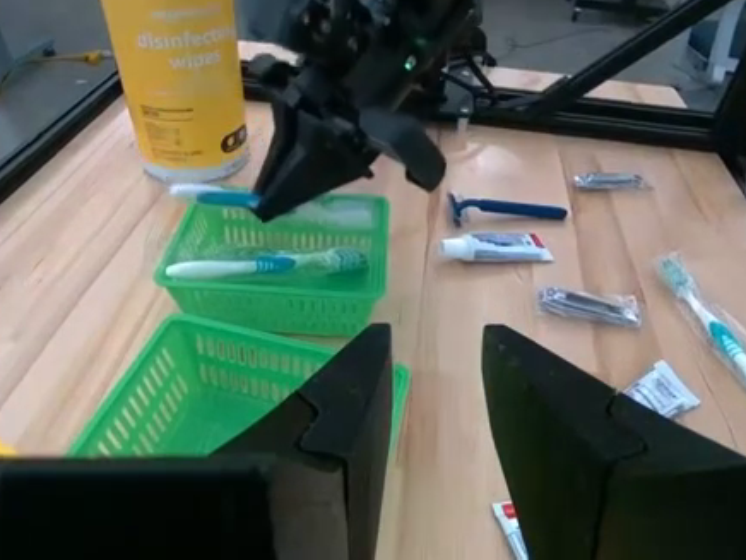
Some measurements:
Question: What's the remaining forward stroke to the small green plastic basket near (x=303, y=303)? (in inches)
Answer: Roughly 9.7 in ahead of the tips.

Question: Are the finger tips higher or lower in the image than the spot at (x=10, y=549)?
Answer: The finger tips are higher in the image.

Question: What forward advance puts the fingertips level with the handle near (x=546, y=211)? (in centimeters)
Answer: About 41.1 cm, forward only.

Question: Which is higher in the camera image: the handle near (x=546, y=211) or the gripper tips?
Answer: In the camera image, the handle near (x=546, y=211) appears higher than the gripper tips.

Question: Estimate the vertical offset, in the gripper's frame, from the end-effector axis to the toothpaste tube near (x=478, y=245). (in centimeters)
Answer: The TCP, moving up or down in the tool frame to center on the toothpaste tube near (x=478, y=245), needs to go 9.5 cm down.

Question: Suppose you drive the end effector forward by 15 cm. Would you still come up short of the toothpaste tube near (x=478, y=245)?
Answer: Yes

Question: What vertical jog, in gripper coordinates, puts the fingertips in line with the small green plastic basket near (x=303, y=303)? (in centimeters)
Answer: The gripper's vertical error to the small green plastic basket near (x=303, y=303), expressed in its own frame, is 10.4 cm down.

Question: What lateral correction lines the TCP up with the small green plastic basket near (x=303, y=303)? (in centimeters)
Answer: Roughly 7.0 cm left for the small green plastic basket near (x=303, y=303).

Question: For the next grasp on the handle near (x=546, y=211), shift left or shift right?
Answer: I'd say right.

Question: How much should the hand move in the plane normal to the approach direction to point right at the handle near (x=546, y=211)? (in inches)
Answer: The sideways and vertical offset from the gripper's axis to the handle near (x=546, y=211) is 5.4 in right and 3.3 in down.

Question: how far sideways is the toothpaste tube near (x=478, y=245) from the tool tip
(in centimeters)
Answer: Roughly 6.3 cm right.

